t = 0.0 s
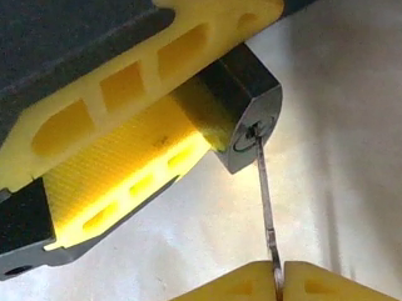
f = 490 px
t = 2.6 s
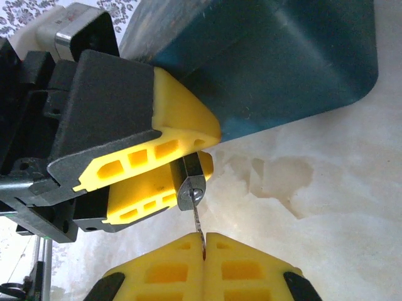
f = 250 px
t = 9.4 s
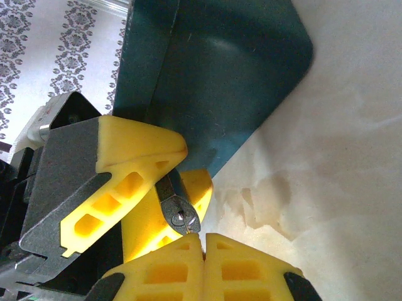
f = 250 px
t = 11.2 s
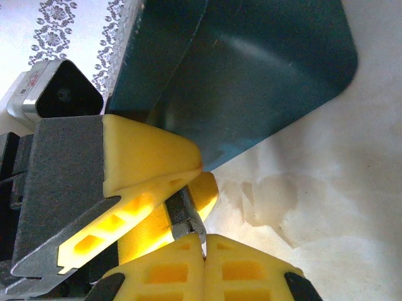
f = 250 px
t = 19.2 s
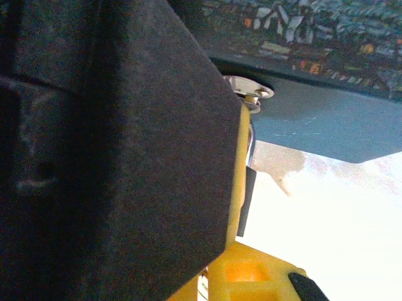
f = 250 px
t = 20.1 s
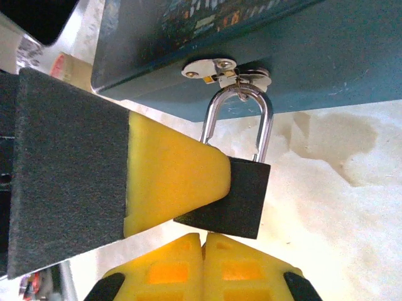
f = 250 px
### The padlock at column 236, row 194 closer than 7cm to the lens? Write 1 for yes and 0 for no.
0

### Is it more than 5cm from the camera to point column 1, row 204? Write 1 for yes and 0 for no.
1

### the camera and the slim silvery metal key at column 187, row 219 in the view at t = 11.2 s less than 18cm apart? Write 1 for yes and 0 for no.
1

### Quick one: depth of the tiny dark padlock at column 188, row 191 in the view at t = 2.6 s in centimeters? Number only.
11.1

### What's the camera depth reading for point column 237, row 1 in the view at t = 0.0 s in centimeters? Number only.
8.3

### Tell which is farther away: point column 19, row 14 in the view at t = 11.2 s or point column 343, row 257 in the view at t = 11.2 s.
point column 19, row 14 in the view at t = 11.2 s

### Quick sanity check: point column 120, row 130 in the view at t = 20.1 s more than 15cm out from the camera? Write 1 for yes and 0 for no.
0

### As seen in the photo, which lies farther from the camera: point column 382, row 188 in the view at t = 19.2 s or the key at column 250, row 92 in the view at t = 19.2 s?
point column 382, row 188 in the view at t = 19.2 s

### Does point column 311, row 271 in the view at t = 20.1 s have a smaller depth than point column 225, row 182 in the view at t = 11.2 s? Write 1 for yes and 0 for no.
1

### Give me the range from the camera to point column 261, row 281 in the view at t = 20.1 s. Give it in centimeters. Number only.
6.0

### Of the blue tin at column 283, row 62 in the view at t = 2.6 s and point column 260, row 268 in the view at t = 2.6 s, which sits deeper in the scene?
blue tin at column 283, row 62 in the view at t = 2.6 s

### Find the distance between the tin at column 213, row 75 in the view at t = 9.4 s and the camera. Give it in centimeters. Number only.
10.2

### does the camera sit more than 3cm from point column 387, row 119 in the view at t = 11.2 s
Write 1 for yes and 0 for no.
1

